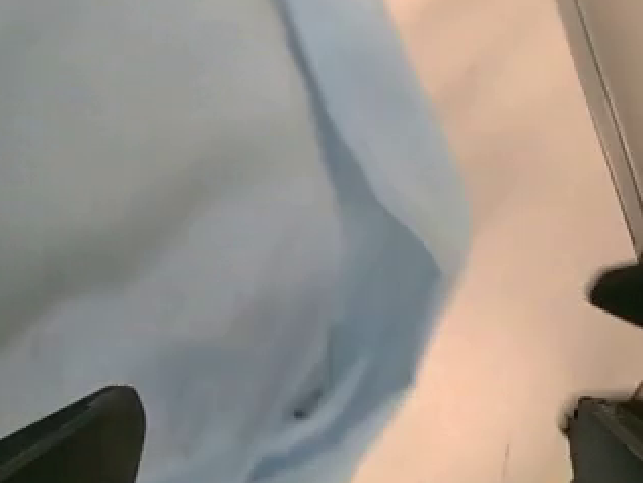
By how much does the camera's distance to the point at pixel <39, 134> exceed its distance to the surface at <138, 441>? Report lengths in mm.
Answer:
Roughly 191 mm
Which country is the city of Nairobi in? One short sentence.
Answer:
Nairobi is in Kenya.
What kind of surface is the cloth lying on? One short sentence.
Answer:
It is lying on a smooth, light beige surface.
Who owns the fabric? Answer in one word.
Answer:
Unknown
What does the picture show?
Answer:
A blurry close-up of pale blue fabric with folds on a light beige surface, with dark gripper parts at the edges.
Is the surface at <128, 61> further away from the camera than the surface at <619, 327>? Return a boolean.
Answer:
False
